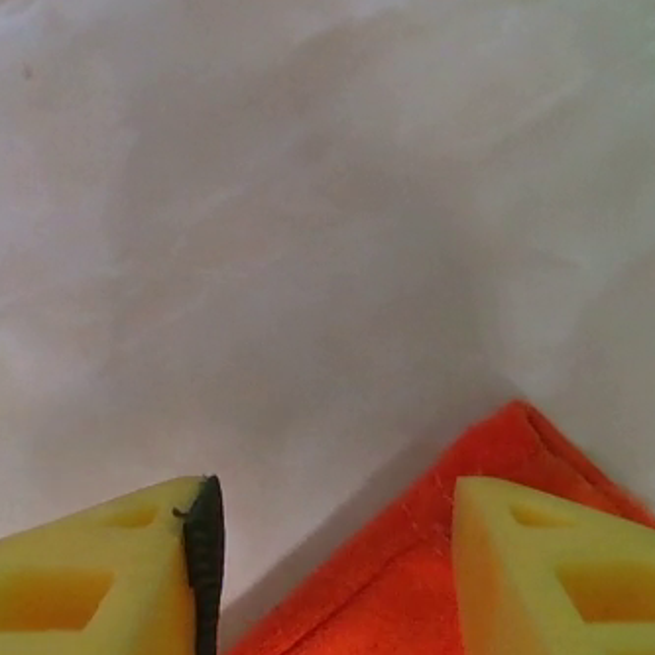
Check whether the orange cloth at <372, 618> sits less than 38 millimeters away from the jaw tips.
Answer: Yep
